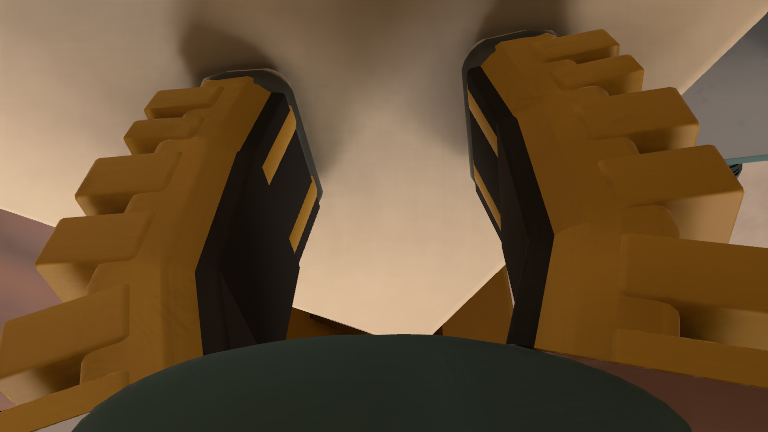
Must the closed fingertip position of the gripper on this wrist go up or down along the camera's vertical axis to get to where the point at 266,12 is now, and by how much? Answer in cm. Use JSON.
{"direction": "up", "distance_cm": 2.5}

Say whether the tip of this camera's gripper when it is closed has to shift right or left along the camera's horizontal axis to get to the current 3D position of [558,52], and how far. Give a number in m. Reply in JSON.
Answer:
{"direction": "right", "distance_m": 0.028}

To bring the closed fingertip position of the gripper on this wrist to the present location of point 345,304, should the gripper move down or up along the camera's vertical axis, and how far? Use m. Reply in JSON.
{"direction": "down", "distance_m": 0.035}

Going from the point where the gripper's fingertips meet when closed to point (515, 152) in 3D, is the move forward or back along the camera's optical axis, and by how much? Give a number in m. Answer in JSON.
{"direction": "back", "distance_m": 0.028}

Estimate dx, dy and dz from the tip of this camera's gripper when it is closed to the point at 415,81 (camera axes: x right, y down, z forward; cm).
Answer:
(0.5, -1.5, 0.4)

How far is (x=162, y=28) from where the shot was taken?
0.12 meters

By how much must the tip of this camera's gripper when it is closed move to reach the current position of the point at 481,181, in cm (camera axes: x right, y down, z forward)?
(1.8, 0.4, 0.2)

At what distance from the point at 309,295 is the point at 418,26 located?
0.08 metres

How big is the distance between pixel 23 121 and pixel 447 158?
87mm

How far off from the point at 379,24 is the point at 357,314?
0.278 ft

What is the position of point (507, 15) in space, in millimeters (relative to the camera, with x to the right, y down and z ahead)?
(22, -35, 112)

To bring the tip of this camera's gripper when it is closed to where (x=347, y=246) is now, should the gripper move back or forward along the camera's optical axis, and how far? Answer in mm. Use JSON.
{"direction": "forward", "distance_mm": 36}

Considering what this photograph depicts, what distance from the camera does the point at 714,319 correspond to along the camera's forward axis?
0.07 meters

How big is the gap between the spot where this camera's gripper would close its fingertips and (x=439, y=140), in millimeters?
18

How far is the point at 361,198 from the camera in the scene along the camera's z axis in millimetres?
143

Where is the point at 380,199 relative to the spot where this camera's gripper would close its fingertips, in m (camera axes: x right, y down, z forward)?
(-0.001, 0.007, 0.025)

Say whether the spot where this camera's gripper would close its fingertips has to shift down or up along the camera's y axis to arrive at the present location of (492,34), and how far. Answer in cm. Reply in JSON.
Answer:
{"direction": "up", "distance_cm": 2.2}

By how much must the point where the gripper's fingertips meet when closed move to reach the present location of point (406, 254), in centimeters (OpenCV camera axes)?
(0.5, 2.0, 3.8)

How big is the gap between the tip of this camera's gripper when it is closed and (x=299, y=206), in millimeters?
19

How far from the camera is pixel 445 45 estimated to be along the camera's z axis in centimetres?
11.6
